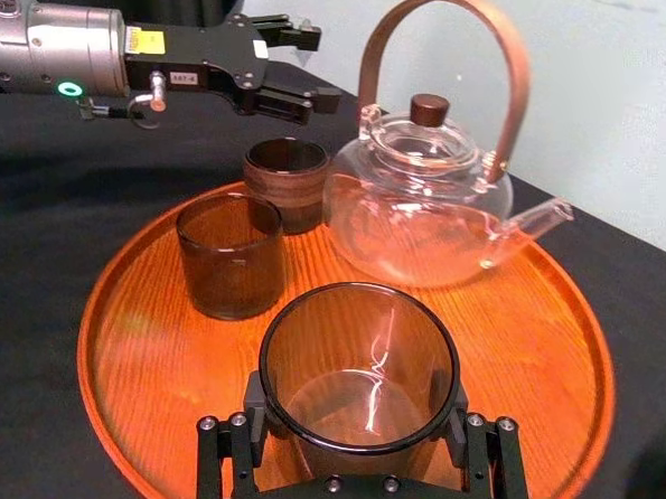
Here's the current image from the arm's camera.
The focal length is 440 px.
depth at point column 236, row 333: 0.284 m
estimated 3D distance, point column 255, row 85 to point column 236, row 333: 0.175 m
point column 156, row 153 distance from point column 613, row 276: 0.469 m
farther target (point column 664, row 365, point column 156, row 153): point column 156, row 153
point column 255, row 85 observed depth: 0.316 m
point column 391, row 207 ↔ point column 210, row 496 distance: 0.219 m
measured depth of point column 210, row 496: 0.132 m
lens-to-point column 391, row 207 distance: 0.308 m
